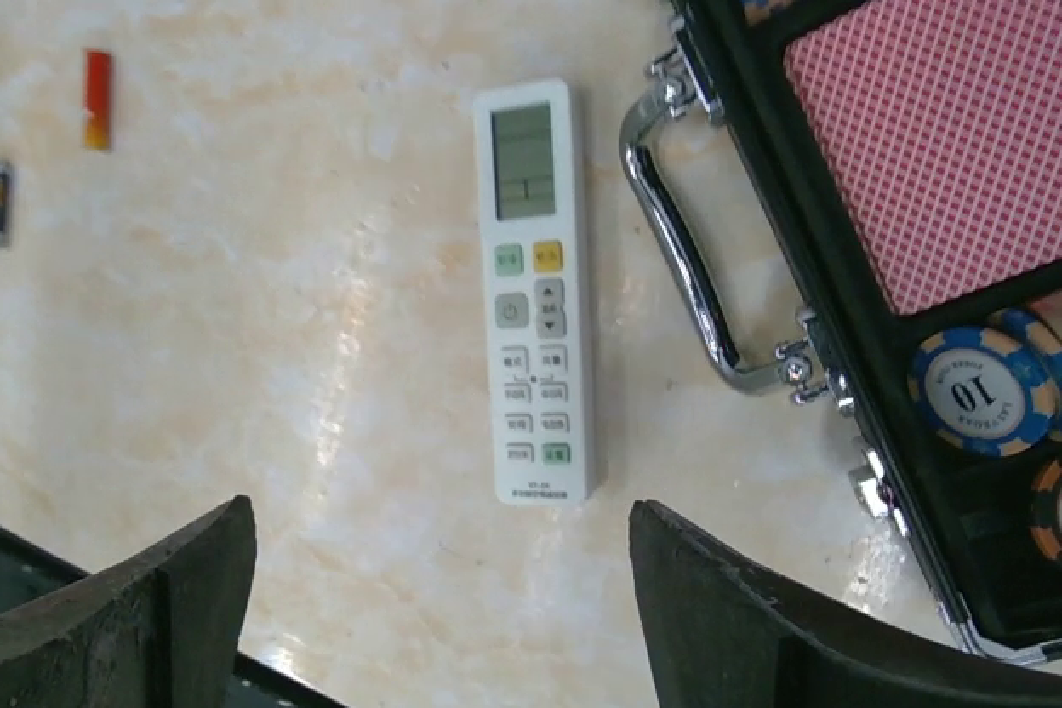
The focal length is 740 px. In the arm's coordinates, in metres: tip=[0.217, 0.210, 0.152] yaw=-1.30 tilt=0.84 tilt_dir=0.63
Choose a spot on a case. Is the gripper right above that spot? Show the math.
Case: pixel (1028, 616)
Where the gripper would land: (571, 439)
Gap right in the image: about 0.136 m
Gap up in the image: about -0.041 m
Image right, in the arm's axes = (cos(yaw), sin(yaw)) = (cos(-1.30), sin(-1.30)) = (0.267, -0.964)
Image up, in the arm's axes = (-sin(yaw), cos(yaw)) = (0.964, 0.267)
Move = gap right * image right + gap up * image up = 0.136 * (0.267, -0.964) + (-0.041) * (0.964, 0.267) = (-0.003, -0.142) m
Target = tip + move = (0.217, 0.210) + (-0.003, -0.142) = (0.214, 0.068) m
Distance to move = sqrt((-0.003)^2 + (-0.142)^2) = 0.142 m
Lined up (within 0.02 m)? 0.142 >= 0.02, so no
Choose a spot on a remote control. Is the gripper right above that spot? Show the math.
Remote control: pixel (526, 128)
Where the gripper would land: (571, 439)
Gap right in the image: about -0.018 m
Gap up in the image: about 0.109 m
Image right, in the arm's axes = (cos(yaw), sin(yaw)) = (cos(-1.30), sin(-1.30)) = (0.267, -0.964)
Image up, in the arm's axes = (-sin(yaw), cos(yaw)) = (0.964, 0.267)
Move = gap right * image right + gap up * image up = -0.018 * (0.267, -0.964) + 0.109 * (0.964, 0.267) = (0.100, 0.046) m
Target = tip + move = (0.217, 0.210) + (0.100, 0.046) = (0.317, 0.256) m
Distance to move = sqrt(0.100^2 + 0.046^2) = 0.110 m
Lined up (within 0.02 m)? 0.110 >= 0.02, so no
